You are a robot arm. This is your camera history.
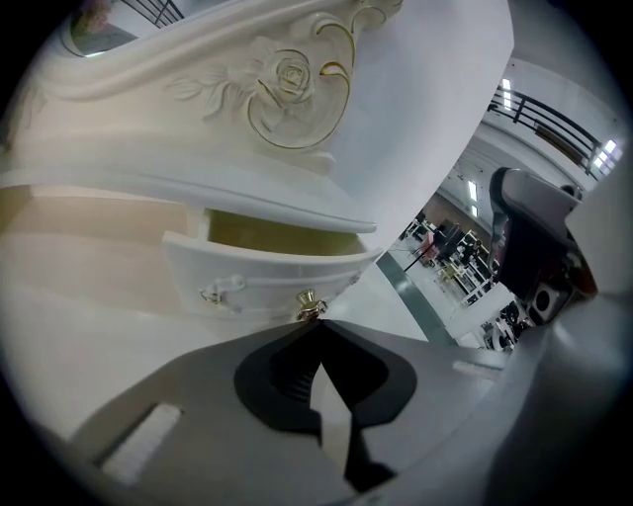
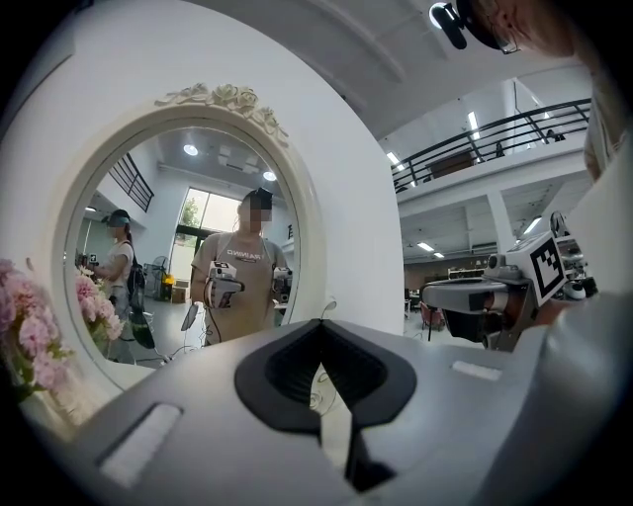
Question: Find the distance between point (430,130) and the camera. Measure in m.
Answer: Its depth is about 2.686 metres.

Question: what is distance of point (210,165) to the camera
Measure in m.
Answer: Close to 0.234 metres.

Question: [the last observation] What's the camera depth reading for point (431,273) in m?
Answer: About 5.131 metres.

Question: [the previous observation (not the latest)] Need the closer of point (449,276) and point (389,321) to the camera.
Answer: I'd say point (389,321).

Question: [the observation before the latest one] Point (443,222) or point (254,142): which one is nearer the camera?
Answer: It looks like point (254,142) is nearer.

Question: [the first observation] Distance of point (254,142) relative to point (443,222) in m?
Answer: Straight line: 6.100 metres.

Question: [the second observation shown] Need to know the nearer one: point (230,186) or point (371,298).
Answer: Closer: point (230,186)

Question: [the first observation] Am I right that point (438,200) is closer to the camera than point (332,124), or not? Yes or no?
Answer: no

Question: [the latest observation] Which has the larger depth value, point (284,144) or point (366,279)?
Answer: Point (366,279), it's more distant.

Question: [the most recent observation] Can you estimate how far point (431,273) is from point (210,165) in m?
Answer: ~6.873 metres

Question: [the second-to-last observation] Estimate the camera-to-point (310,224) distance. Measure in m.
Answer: Its depth is about 0.105 metres.

